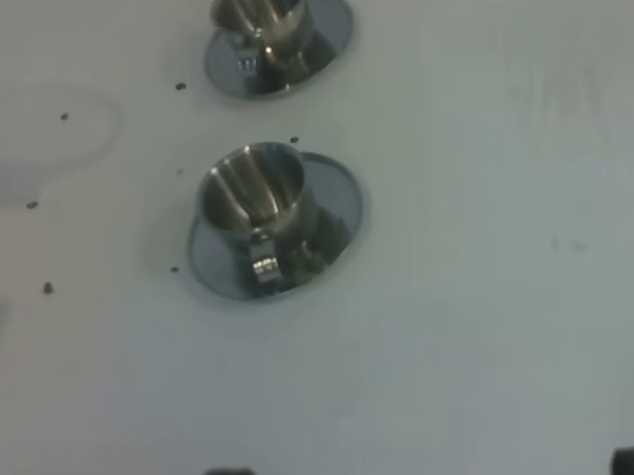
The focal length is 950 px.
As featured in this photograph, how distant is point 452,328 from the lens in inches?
17.29

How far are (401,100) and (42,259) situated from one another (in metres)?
0.221

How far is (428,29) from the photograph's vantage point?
578 millimetres

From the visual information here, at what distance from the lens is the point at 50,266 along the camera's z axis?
54.6 cm

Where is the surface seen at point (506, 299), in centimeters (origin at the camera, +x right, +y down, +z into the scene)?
(8.8, 2.9, 44.0)

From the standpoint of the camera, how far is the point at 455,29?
570 mm

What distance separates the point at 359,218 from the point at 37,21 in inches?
13.34

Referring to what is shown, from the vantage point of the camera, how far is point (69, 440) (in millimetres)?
466

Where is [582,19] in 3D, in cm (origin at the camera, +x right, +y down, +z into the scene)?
(15.1, -12.4, 54.2)

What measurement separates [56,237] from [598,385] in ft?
1.044

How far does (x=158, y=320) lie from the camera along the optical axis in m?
0.497

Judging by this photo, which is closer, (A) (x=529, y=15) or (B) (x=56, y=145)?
(A) (x=529, y=15)

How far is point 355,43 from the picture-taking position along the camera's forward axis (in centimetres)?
59.0

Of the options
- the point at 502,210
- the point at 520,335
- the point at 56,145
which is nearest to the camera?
the point at 520,335

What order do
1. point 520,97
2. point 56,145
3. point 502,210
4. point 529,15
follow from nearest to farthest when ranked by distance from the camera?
point 502,210 → point 520,97 → point 529,15 → point 56,145

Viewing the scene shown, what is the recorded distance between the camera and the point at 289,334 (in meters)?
0.466

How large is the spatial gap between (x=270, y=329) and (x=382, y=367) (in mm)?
64

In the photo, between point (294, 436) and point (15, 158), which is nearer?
point (294, 436)

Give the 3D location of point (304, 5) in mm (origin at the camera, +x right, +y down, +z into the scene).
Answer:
(-7, -133, 557)

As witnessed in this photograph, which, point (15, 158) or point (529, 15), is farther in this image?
point (15, 158)

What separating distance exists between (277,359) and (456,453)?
4.08 inches

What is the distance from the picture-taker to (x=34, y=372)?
50.1cm

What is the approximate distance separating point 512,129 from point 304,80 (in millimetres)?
135
